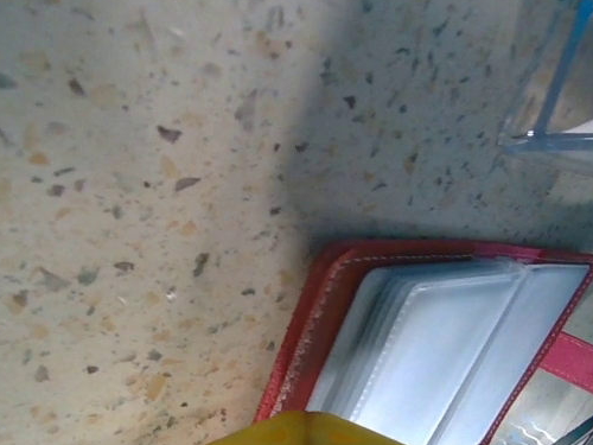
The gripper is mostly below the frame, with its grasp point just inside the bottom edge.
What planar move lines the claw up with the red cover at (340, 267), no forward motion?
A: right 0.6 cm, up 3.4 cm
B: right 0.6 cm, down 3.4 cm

A: right 0.6 cm, up 3.4 cm

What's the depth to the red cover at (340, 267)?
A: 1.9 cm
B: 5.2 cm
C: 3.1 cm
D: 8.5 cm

D: 8.5 cm

